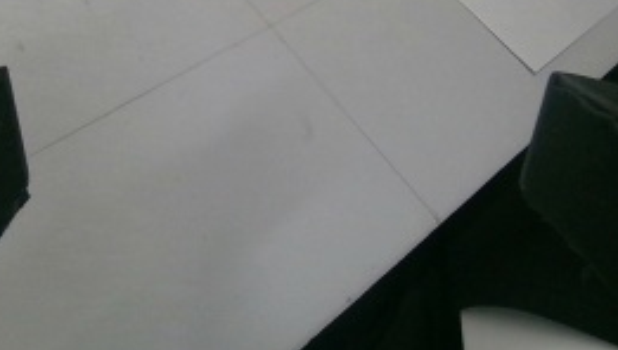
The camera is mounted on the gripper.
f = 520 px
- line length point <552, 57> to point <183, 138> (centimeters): 18.6
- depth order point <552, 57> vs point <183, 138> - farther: point <552, 57>
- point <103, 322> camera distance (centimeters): 15.9
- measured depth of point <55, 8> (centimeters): 19.2
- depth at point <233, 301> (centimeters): 17.4
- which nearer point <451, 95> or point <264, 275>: point <264, 275>
